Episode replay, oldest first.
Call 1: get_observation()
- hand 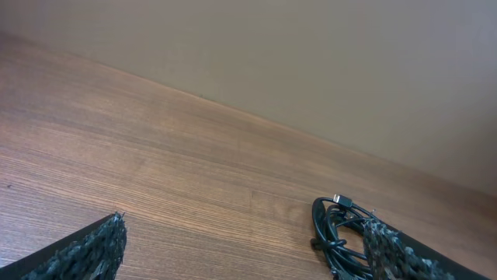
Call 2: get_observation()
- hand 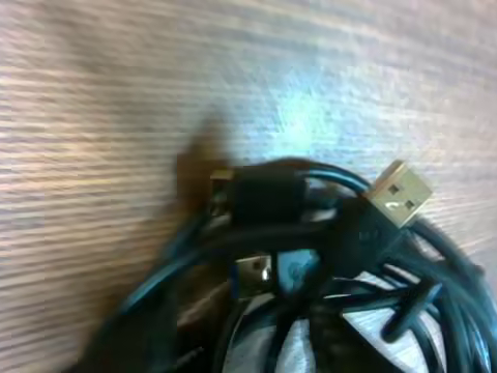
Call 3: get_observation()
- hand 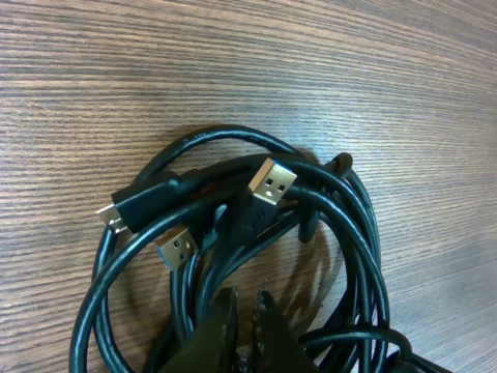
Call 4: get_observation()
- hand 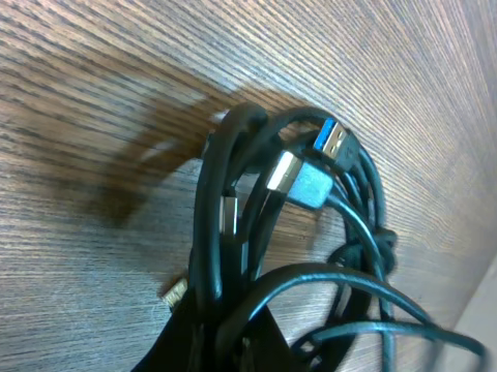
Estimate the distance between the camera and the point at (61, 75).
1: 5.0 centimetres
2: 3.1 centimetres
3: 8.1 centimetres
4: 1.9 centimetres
3
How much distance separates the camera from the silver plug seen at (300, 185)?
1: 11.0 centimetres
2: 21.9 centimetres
1
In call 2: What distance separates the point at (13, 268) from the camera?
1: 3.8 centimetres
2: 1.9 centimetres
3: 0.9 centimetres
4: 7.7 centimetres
4
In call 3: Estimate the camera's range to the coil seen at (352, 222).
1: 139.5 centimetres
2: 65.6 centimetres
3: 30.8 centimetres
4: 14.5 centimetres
4
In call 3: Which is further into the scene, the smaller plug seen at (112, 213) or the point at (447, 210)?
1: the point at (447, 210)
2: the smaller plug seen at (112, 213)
1
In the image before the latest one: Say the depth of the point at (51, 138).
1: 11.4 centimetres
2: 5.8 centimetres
1
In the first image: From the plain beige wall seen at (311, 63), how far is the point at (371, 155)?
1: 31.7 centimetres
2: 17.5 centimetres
1
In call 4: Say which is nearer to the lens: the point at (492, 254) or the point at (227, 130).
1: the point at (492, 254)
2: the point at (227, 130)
2
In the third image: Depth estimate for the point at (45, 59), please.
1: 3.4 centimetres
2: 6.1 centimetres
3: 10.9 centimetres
3
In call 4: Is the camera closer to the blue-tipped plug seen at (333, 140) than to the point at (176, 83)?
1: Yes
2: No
2
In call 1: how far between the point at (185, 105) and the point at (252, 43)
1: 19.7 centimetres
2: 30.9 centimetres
1
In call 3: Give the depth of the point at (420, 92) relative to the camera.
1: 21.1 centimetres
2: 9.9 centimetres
1
